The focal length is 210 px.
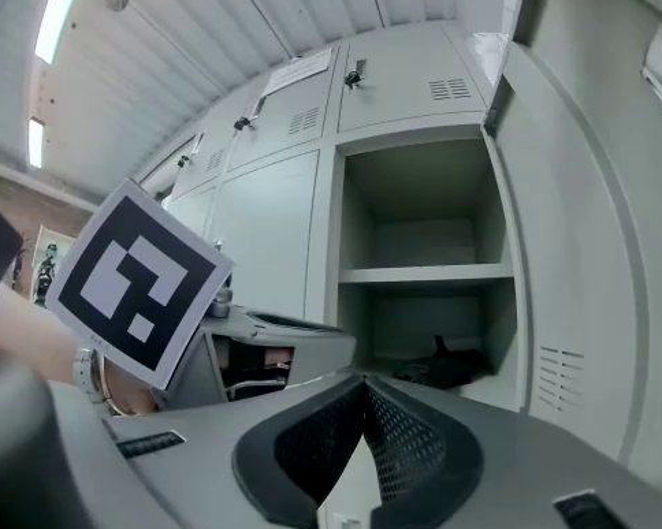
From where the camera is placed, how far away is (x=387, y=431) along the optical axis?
0.075 m

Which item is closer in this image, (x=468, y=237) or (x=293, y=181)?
(x=293, y=181)

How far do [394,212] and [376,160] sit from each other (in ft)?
0.830

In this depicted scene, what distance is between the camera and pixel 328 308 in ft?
0.901

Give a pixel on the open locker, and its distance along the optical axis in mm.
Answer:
(504, 264), 226 mm

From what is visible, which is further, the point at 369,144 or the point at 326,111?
the point at 326,111

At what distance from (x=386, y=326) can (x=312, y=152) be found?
1.670 ft

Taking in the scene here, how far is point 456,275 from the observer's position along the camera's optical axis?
0.828ft

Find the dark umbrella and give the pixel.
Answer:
[442,362]

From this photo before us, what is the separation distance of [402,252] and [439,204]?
0.619 feet

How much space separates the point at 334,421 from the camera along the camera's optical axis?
0.247 feet

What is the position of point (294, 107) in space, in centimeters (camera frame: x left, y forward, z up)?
(9.4, 41.0, 35.6)

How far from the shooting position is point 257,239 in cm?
34.8

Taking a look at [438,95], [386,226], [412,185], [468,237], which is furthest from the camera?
[386,226]

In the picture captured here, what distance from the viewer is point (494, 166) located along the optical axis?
20.8 cm

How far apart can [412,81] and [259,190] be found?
1.174ft

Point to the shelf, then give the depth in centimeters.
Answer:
(413, 275), 27.8 centimeters

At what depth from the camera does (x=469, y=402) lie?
6.2 cm

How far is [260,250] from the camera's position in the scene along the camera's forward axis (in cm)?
34.0

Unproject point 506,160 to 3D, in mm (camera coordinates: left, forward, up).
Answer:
(-225, 195, 142)
